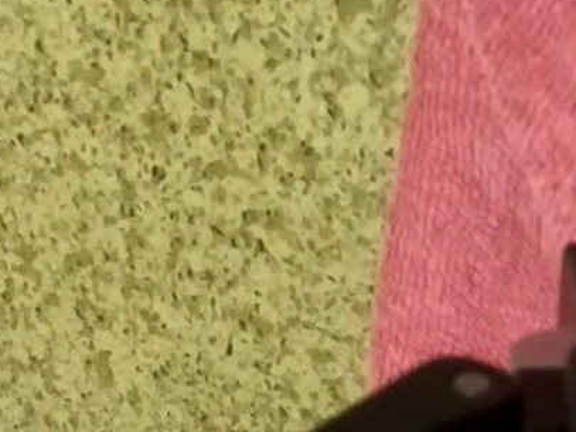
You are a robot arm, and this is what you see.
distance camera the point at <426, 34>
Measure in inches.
~9 inches.
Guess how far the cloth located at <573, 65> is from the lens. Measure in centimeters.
~19 centimeters.
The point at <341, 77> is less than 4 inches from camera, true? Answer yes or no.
No.
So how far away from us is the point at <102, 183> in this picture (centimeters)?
~31 centimeters.
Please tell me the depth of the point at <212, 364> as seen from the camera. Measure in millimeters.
~312 millimeters.
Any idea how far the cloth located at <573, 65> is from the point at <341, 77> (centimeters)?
~8 centimeters.
